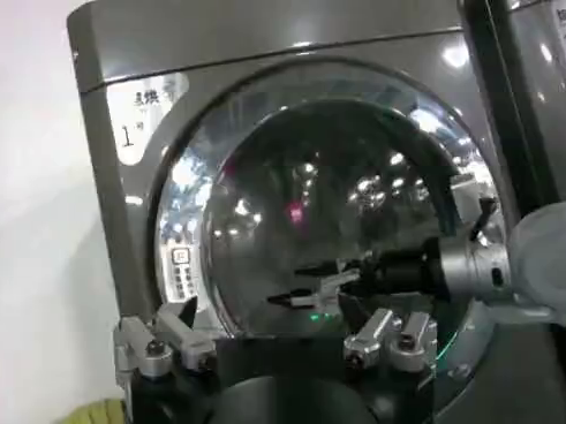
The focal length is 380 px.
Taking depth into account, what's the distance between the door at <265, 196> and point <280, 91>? The real-world distance between the door at <265, 196> and point <280, 91> is approximately 15.4 cm.
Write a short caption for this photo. Robot arm in front of a round glass door
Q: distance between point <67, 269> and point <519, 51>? As the crow flies, point <67, 269> to point <519, 51> is 120.0 cm.
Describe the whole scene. A dark grey machine with a large round glass door and a shiny rim fills most of the view, next to a white surface on the left. A robot arm with a black gripper reaches in from the right in front of the door, and the jaws of another gripper show at the bottom. Bright lights reflect in the glass, and there are white labels on the machine.
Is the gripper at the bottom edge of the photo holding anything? No, nothing visible.
